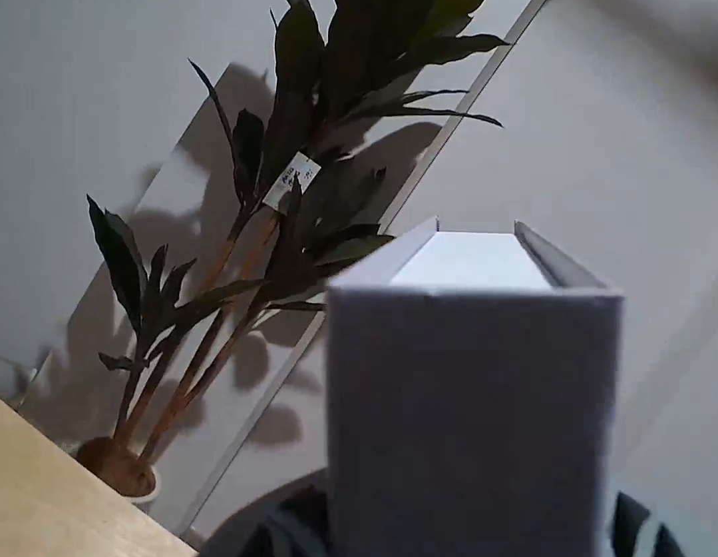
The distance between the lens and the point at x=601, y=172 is 1.6 m.
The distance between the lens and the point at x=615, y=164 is 1.6 m.
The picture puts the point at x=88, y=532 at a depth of 0.5 m.
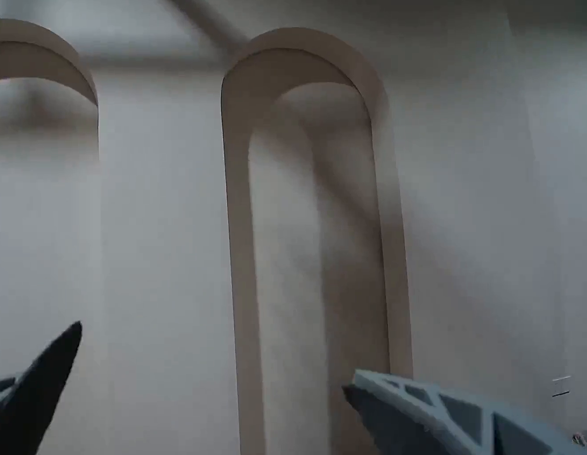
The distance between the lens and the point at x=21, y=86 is 1.6 m.
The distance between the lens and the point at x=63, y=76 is 1.7 m.
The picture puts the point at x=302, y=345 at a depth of 1.9 m.
